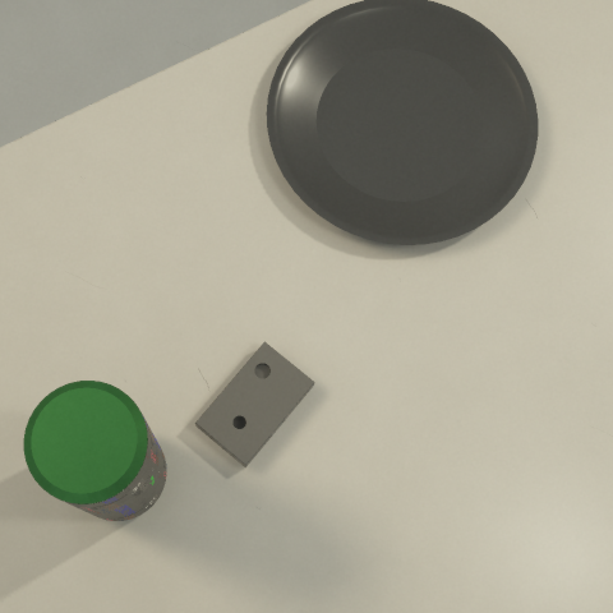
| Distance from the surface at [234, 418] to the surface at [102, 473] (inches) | 6 |
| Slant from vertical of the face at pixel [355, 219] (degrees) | 68 |
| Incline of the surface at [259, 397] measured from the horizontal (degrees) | 0 |
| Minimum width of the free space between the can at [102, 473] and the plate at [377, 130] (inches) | 6 |
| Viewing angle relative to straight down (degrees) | 16 |
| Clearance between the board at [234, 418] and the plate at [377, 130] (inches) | 3 |
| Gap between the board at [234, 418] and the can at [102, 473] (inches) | 1 |
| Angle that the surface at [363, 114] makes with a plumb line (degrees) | 90 |
